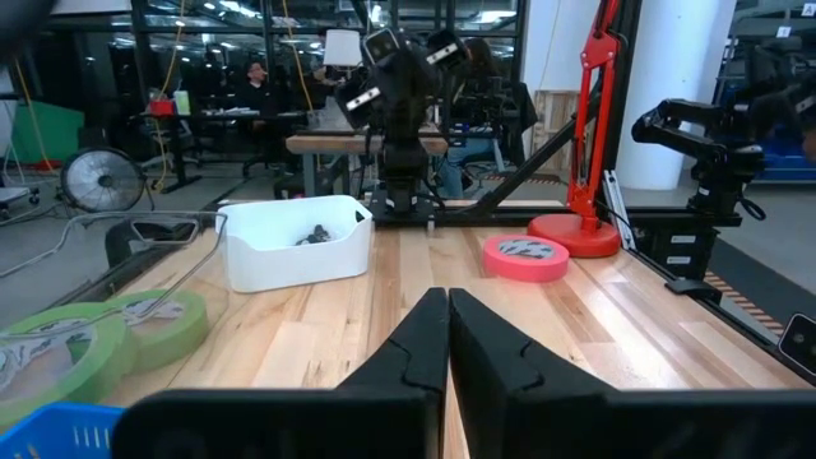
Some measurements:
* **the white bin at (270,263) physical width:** 0.179 m
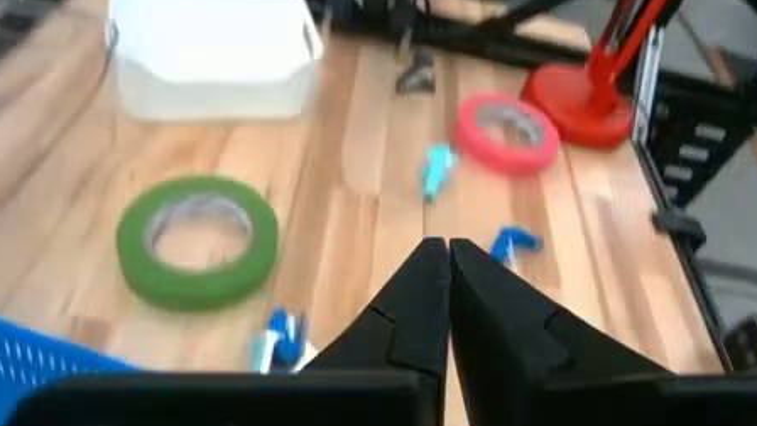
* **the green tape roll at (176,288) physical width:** 0.116 m
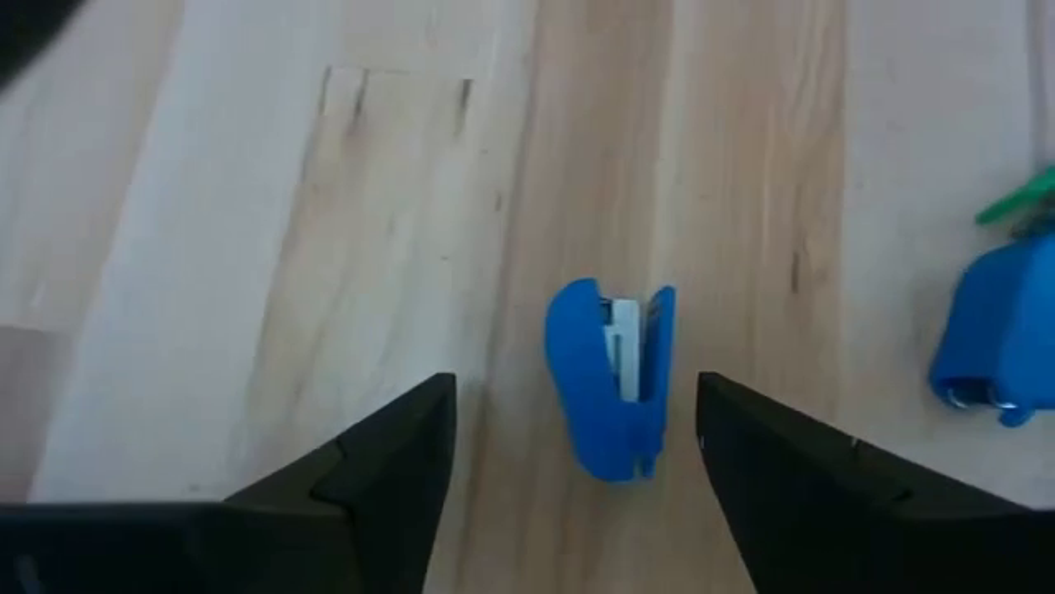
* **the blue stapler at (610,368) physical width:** 0.021 m
